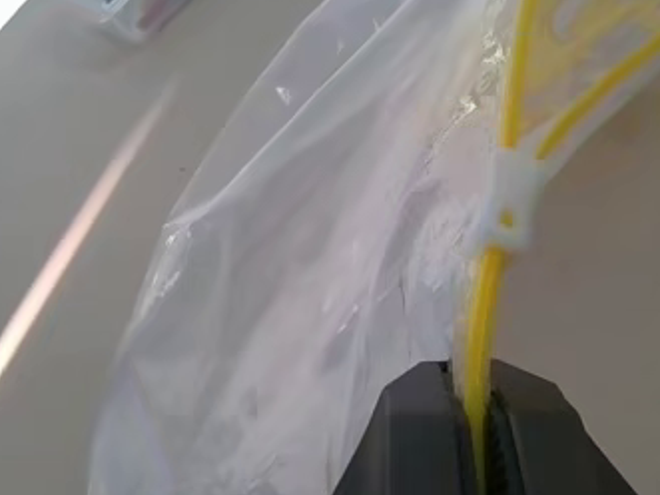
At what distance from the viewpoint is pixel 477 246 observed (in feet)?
0.28

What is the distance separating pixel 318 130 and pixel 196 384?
0.262ft

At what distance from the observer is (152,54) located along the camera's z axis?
39.0cm

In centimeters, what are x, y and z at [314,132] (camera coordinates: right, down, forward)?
(-0.5, -3.2, 23.0)

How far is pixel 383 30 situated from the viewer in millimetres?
234

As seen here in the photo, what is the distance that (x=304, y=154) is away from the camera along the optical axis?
22.9 centimetres

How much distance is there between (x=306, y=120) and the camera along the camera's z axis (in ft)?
0.77

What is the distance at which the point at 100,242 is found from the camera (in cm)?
29.6

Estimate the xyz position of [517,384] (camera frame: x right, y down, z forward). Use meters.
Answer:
(0.019, 0.014, 0.079)

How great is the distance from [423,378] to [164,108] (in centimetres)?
28.2

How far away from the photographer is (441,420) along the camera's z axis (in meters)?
0.07

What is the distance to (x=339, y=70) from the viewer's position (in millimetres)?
241

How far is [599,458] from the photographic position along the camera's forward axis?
71 millimetres

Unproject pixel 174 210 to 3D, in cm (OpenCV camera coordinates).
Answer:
(-5.2, -1.2, 27.0)

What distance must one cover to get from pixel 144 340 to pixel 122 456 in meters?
0.04

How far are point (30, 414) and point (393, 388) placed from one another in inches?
7.88

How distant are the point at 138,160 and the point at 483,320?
10.25 inches
